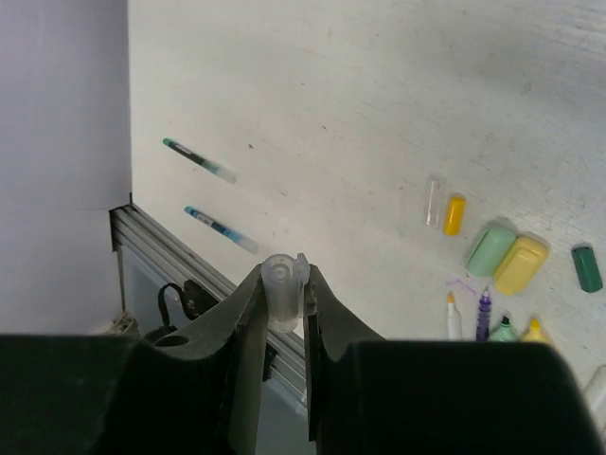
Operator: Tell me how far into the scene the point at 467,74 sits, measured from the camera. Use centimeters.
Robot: 27.0 cm
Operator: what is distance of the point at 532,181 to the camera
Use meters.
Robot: 0.267 m
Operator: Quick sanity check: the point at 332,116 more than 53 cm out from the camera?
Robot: no
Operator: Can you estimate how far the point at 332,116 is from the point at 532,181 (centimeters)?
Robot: 17.8 cm
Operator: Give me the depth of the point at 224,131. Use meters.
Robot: 0.448 m
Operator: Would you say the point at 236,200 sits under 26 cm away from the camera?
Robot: no
